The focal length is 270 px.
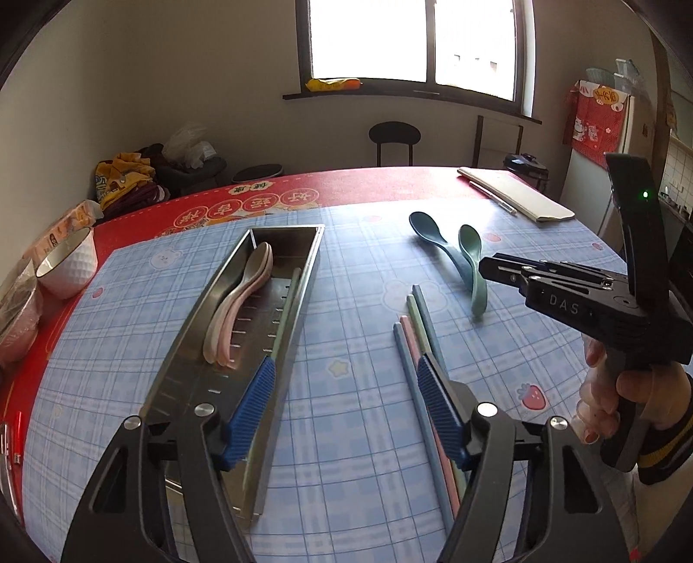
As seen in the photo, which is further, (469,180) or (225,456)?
(469,180)

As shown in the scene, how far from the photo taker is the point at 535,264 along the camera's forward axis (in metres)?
0.172

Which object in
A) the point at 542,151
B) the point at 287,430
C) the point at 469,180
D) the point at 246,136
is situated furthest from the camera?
the point at 542,151

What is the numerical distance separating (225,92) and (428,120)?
1.014 meters

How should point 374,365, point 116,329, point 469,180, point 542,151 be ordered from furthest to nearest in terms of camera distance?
point 542,151, point 469,180, point 116,329, point 374,365

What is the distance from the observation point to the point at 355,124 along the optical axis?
111.0cm

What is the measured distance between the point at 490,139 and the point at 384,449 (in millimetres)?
1674

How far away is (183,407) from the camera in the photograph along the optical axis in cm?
17.0

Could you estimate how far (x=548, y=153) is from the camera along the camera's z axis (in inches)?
50.53

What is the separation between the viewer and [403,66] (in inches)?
41.04

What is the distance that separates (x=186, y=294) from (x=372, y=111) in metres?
1.219

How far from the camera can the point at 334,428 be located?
0.167 m

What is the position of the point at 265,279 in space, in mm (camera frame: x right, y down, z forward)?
(-81, -9, 267)

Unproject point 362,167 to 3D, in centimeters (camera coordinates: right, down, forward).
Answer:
(9.2, -61.0, 125.3)

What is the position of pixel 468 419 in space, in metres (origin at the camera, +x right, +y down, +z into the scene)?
(0.041, 0.043, 0.073)

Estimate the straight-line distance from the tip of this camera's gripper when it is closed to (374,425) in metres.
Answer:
0.074

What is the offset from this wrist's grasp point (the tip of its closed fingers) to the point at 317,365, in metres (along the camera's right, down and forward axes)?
(-0.022, 0.027, 0.077)

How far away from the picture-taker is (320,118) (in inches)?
42.06

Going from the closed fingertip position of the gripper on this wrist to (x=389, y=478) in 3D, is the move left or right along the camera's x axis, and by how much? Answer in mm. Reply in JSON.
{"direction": "right", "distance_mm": 29}

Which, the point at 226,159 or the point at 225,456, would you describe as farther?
the point at 226,159

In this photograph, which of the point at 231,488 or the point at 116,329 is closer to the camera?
the point at 231,488

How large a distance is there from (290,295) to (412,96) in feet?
4.262

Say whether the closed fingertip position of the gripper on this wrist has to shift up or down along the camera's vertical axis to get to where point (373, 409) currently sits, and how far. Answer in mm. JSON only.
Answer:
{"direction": "down", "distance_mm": 52}

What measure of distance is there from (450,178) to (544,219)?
0.789 feet

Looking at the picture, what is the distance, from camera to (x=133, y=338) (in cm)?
22.4

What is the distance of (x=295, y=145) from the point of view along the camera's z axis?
1.129m

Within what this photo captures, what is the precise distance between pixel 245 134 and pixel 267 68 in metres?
0.341
